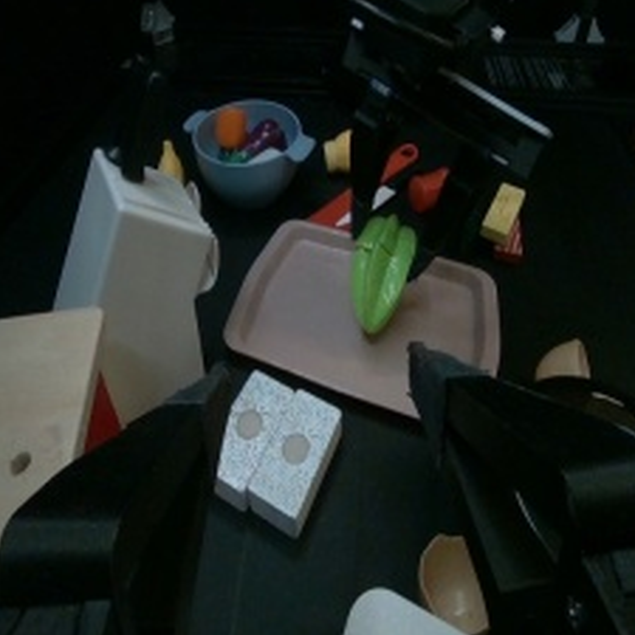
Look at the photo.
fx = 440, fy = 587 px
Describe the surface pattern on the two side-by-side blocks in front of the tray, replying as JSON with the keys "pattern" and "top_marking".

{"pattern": "fine speckles on a whitish surface", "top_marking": "one plain round spot on each block"}

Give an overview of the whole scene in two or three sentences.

A dimly lit black work surface holds what looks like a set of toy kitchen items, including a tray, a bowl of toy food and a pale knife-block-shaped object. A dark robot gripper reaches in from the top with a green ridged piece over the tray, while the dark jaws of another gripper frame the lower part of the view. Speckled blocks, eggshell-like pieces and other small toys lie around them.

How far is the starfruit at column 382, row 280 from where the picture was taken?

About 0.415 m

Tell me the distance from the viewpoint to the surface at column 484, row 131.

About 0.246 m

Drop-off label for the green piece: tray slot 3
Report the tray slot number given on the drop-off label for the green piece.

Slot 3

farther from camera: the surface at column 478, row 125 than the surface at column 396, row 255? Return a boolean.

False

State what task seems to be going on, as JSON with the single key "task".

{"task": "a robot gripper is picking up or placing a green toy fruit or vegetable at the tray"}

